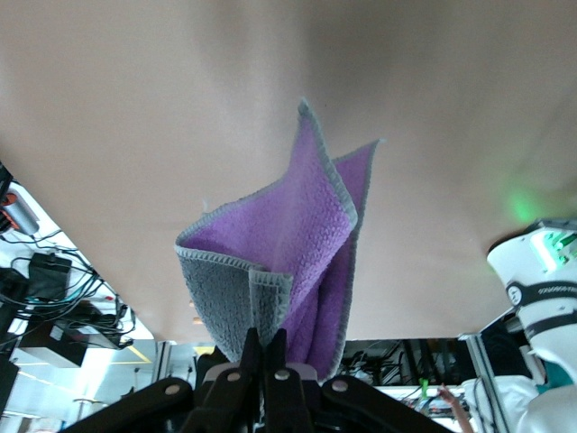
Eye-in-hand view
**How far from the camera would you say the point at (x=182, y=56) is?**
About 43.1 centimetres.

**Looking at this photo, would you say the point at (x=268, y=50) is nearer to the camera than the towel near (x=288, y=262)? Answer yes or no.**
No.

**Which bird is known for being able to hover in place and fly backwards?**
The hummingbird can hover and fly backwards.

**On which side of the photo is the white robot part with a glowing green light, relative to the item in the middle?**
To the right of it.

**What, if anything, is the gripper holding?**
The gripper is holding a purple and grey cloth.

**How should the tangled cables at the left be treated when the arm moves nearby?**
Keep clear to avoid snagging them.

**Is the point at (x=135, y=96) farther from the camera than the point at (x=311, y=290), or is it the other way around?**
The point at (x=135, y=96).

